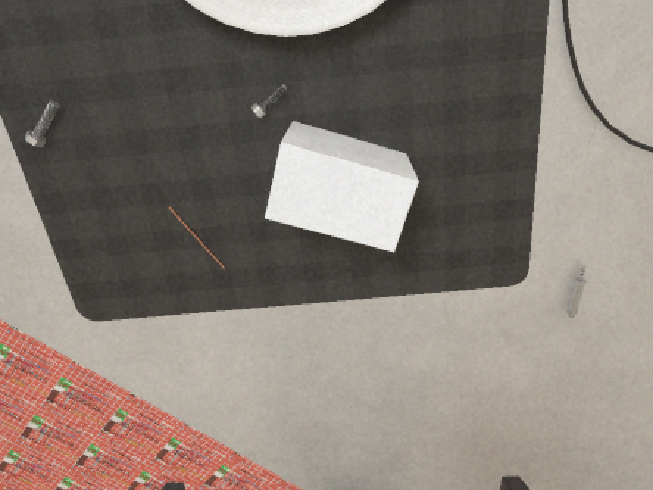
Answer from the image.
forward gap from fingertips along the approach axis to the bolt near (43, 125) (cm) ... 33.4
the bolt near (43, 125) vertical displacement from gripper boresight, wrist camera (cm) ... up: 3.9
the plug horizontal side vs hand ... right
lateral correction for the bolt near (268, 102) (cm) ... left: 5.5
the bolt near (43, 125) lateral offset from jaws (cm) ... left: 23.2
